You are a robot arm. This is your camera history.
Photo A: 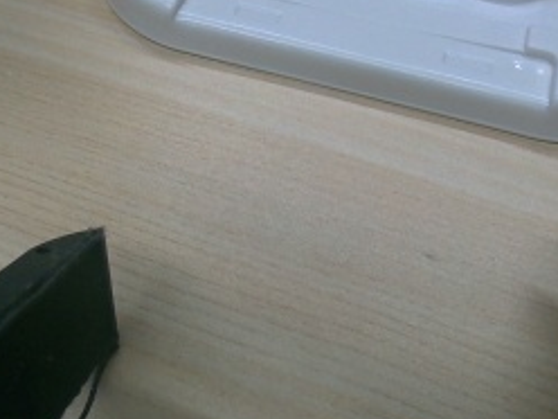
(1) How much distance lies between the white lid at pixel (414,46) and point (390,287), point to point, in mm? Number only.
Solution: 59
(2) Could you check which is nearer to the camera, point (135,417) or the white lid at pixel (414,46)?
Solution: point (135,417)
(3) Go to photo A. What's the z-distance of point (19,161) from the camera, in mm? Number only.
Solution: 118
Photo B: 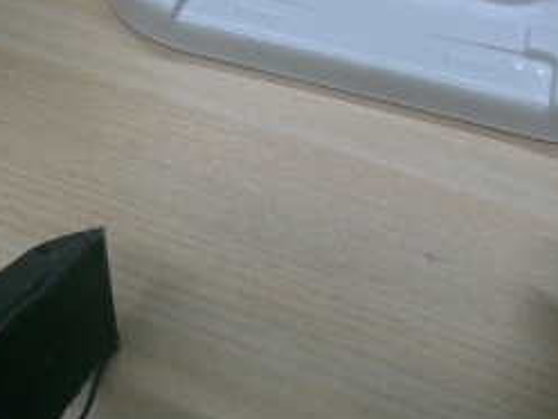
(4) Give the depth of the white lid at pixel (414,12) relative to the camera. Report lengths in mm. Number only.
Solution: 126
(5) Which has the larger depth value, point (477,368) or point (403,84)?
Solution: point (403,84)
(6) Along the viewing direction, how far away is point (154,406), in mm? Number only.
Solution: 91
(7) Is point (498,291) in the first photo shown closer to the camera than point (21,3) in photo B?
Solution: Yep.
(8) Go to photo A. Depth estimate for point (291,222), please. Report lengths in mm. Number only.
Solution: 107
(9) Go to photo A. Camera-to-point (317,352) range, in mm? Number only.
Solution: 94
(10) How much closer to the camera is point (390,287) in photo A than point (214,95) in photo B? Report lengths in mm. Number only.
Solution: 26
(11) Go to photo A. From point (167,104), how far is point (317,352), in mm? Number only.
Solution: 71
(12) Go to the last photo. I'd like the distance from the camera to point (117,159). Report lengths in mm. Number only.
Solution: 117
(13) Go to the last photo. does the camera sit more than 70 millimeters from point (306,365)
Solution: Yep.
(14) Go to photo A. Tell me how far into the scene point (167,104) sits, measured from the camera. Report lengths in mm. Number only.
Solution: 124
